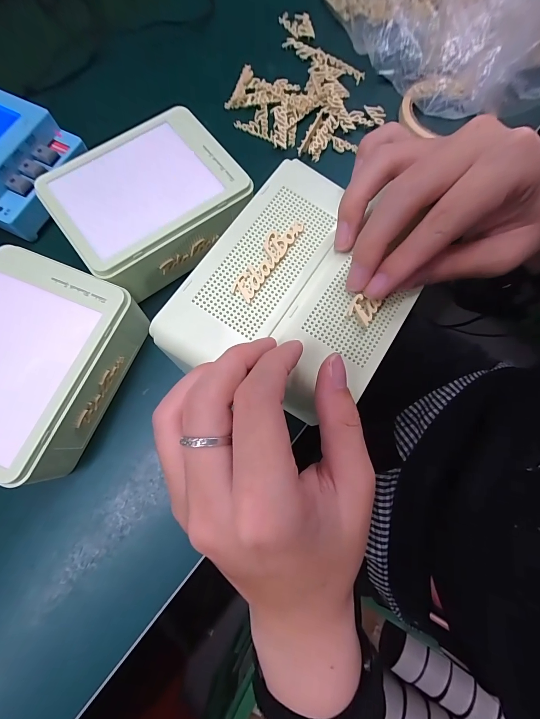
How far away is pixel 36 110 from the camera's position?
0.863ft

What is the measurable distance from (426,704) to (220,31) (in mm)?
1076

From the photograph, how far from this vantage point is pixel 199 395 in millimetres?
113

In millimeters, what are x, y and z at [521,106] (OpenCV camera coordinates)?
(238, -239, 297)

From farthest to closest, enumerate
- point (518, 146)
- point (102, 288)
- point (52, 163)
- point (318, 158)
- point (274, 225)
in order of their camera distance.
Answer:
point (318, 158) → point (52, 163) → point (102, 288) → point (274, 225) → point (518, 146)

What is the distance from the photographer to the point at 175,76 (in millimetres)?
335

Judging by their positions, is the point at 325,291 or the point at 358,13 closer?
the point at 325,291

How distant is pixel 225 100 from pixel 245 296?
0.305m

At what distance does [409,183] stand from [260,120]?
0.265m

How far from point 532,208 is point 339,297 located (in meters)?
0.091

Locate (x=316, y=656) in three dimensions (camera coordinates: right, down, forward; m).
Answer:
(0.020, 0.128, 0.135)

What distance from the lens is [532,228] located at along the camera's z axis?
146 millimetres

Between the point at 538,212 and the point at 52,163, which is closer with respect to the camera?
the point at 538,212

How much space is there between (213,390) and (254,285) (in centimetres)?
7.1

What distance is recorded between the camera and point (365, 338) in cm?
16.0

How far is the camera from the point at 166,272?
0.843 ft

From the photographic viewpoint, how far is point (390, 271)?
0.484 feet

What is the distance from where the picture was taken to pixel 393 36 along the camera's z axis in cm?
29.9

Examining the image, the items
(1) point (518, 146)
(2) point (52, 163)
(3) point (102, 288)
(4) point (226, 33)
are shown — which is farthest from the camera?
(4) point (226, 33)

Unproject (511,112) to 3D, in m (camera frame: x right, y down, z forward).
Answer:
(0.232, -0.238, 0.302)

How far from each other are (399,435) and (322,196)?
0.264 meters

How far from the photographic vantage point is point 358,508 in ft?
0.410

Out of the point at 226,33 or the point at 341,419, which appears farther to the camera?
the point at 226,33
